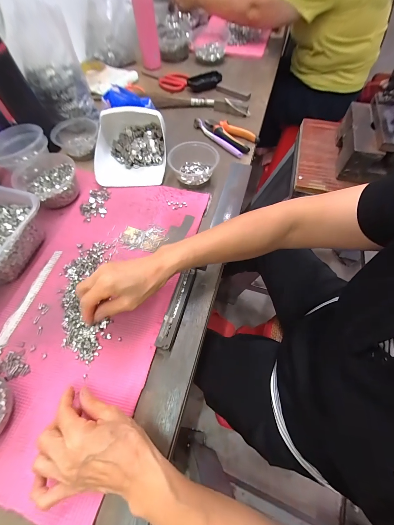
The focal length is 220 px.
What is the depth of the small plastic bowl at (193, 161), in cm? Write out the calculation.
Edge pixels: (167, 160), (219, 160)
Real size across the line of sight ≈ 11.6 cm
Size in the image = 219 - 167 = 52 px
Distance from the camera = focal length · real size / size in the image = 220 · 11.6 / 52 = 49.1 cm
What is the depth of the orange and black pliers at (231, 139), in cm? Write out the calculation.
Edge pixels: (204, 120), (249, 150)
Real size across the line of sight ≈ 13.7 cm
Size in the image = √((249 - 204)² + (150 - 120)²) = 54 px
Distance from the camera = focal length · real size / size in the image = 220 · 13.7 / 54 = 55.8 cm
